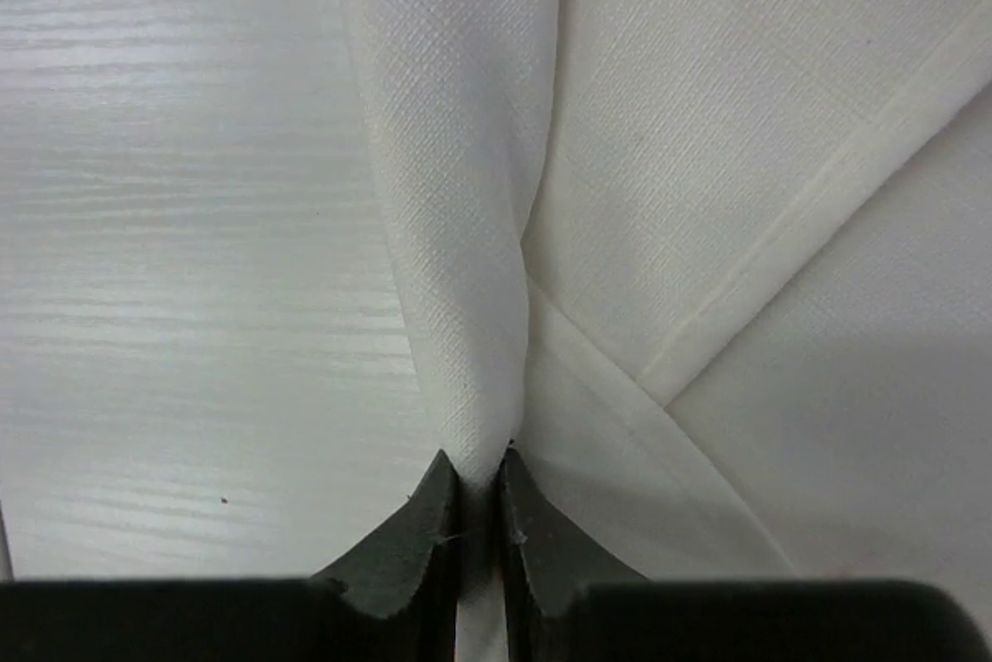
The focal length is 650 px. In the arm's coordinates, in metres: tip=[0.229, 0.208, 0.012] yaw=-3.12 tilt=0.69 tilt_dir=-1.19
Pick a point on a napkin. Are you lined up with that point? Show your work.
Napkin: at (459, 233)
Going straight down, the gripper lands at: (478, 472)
Gap right in the picture ≈ -0.002 m
Gap up in the picture ≈ 0.054 m
Picture right, in the arm's axes = (cos(yaw), sin(yaw)) = (cos(-3.12), sin(-3.12)) = (-1.000, -0.022)
Picture up, in the arm's axes = (-sin(yaw), cos(yaw)) = (0.022, -1.000)
Move = gap right × picture right + gap up × picture up = -0.002 × (-1.000, -0.022) + 0.054 × (0.022, -1.000) = (0.003, -0.054) m
Goal = tip + move = (0.229, 0.208) + (0.003, -0.054) = (0.232, 0.154) m
Length of the move = √(0.003² + (-0.054)²) = 0.054 m
Lined up (within 0.02 m)? 0.054 ≥ 0.02, so no
